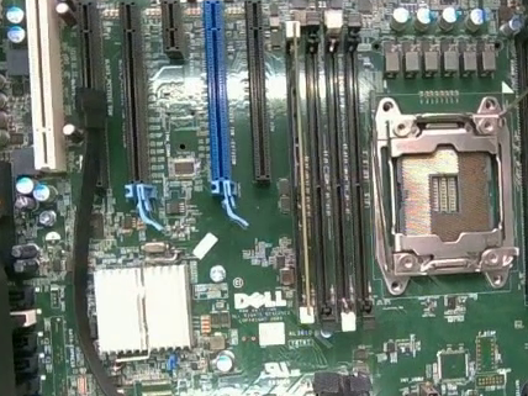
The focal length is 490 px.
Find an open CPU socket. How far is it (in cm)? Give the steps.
Pixel: (442, 186)
Opposite edges: (438, 115), (448, 274)
Span in the image = √((448 - 438)² + (274 - 115)²) = 159 px
Real span ≈ 8.4 cm
Depth = focal length × real span / span in the image = 490 × 8.4 / 159 = 25.9 cm
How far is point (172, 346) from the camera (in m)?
0.24
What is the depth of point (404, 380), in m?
0.26
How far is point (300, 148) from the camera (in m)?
0.25
